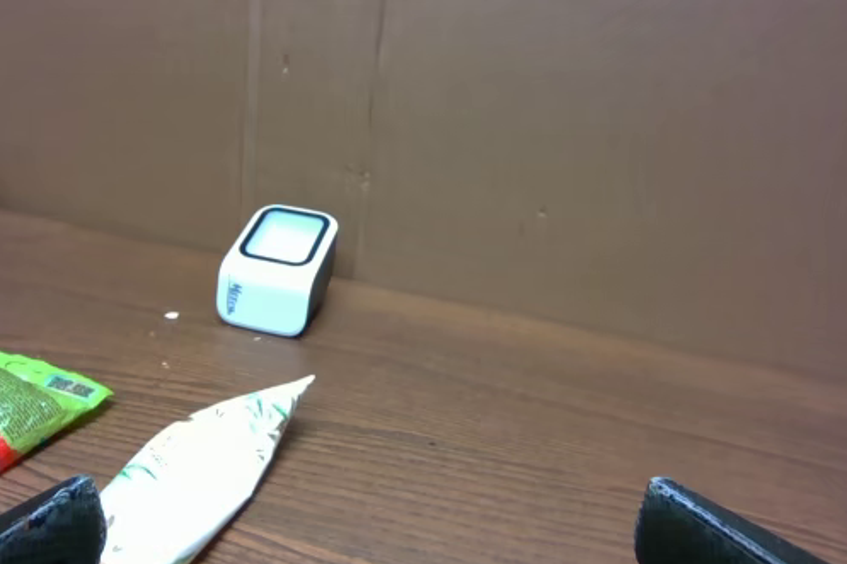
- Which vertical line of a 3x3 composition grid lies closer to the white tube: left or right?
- Left.
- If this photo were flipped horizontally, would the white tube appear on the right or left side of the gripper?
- Right.
